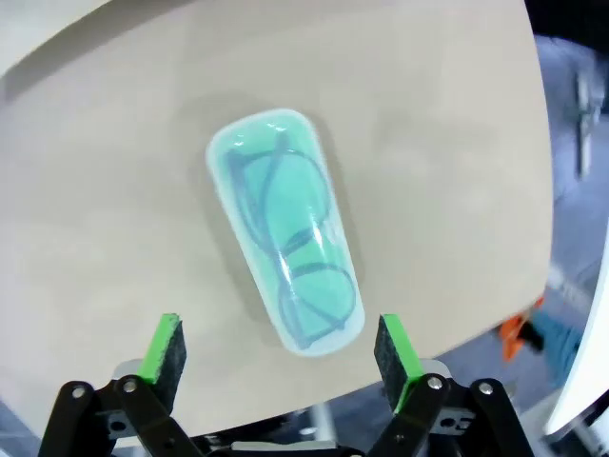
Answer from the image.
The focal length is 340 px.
distance camera the point at (572, 255)
I need it in centimeters. A rough figure will do. Reply in plain English.
Close to 158 centimeters.
If I'm looking through this camera, how far away is the point at (576, 109) (centimeters)? A rough figure will do. Reply in plain English.
Looks like 114 centimeters.
What is the depth value of the point at (41, 32) (centimeters)? A rough figure will do. Reply in plain English.
It's 12 centimeters away.
